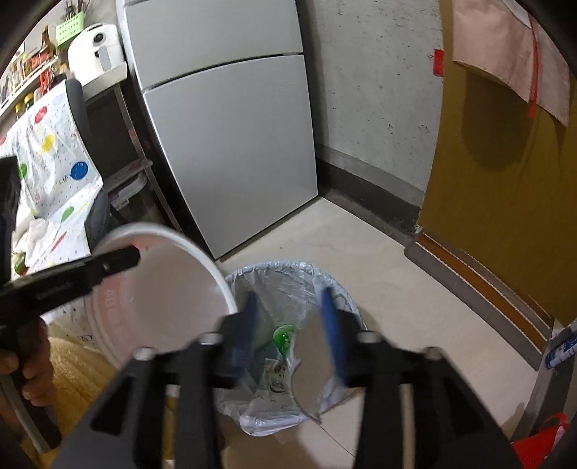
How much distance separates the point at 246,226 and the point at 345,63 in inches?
26.47

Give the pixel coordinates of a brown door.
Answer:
[505,180]

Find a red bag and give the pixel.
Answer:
(537, 447)

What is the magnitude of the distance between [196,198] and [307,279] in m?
0.419

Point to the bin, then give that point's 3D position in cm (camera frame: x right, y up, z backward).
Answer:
[289,289], at (0.2, -8.4, -40.0)

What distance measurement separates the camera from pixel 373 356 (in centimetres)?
6.9

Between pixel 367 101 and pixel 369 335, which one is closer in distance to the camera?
pixel 369 335

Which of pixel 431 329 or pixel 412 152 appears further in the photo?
pixel 412 152

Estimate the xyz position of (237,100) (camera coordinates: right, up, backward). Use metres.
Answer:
(-0.138, 0.390, -0.508)

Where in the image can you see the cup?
(159, 292)

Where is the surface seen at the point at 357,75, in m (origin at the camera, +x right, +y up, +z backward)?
(0.224, 0.540, -0.539)

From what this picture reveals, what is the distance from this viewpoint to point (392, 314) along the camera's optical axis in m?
0.564

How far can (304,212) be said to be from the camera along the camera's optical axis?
91.0 cm

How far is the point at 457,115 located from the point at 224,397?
0.725 m

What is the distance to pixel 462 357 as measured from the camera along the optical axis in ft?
1.376

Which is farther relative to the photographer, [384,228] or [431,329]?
[384,228]

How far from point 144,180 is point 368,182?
821mm

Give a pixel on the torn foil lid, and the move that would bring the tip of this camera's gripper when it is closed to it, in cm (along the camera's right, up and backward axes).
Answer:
(310, 375), offset (3.9, -19.8, -21.4)

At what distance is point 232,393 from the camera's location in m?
0.299

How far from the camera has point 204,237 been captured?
2.253 ft

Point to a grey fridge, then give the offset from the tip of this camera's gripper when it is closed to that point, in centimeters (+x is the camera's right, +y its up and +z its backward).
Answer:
(231,126), offset (-15.8, 36.0, -41.5)

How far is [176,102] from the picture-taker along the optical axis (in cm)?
41.0

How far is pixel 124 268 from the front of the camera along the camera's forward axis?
0.144 m
